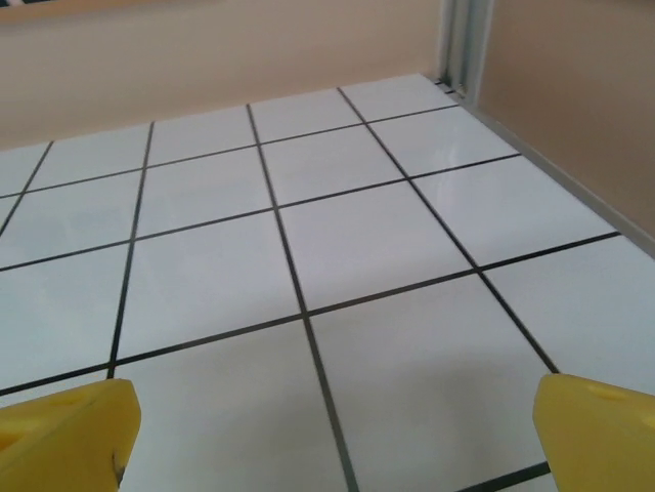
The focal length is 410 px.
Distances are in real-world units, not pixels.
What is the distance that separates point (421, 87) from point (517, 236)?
0.243 m

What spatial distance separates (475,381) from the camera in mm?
178

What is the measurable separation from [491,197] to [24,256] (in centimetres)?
32.0

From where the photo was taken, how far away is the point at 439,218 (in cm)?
26.3

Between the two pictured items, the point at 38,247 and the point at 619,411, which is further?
the point at 38,247

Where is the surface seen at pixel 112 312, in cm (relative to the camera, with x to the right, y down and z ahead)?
(-12.2, 3.5, 22.7)

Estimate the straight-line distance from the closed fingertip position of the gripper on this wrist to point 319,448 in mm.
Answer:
83

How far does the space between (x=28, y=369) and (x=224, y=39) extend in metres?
0.353

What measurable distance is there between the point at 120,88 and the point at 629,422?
1.594 ft

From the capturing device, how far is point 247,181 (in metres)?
0.315

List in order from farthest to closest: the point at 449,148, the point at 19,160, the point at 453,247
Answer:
1. the point at 19,160
2. the point at 449,148
3. the point at 453,247

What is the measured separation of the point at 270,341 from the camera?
0.203 metres

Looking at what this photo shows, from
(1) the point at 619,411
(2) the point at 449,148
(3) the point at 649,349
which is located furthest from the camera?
(2) the point at 449,148

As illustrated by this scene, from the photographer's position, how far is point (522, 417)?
16.4 centimetres

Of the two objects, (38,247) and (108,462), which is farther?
(38,247)

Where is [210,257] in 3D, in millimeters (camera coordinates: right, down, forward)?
(-73, 5, 254)

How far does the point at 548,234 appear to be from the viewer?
24.3 cm

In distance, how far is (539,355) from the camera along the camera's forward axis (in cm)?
18.4

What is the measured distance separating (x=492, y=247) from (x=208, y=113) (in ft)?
1.054

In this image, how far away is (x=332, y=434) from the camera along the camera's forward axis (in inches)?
6.55

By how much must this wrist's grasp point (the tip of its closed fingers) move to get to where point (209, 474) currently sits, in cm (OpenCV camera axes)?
(-4.9, 5.4, 6.6)

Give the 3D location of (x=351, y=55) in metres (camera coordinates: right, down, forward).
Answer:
(0.028, -0.219, 0.454)

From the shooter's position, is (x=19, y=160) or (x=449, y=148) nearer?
(x=449, y=148)

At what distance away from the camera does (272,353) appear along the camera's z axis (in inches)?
7.80

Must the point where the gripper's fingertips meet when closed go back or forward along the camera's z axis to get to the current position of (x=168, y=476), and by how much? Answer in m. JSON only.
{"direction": "forward", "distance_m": 0.066}

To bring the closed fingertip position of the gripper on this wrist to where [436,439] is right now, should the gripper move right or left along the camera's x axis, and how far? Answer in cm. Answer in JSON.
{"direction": "right", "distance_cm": 4.2}

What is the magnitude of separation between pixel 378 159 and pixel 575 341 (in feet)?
0.635
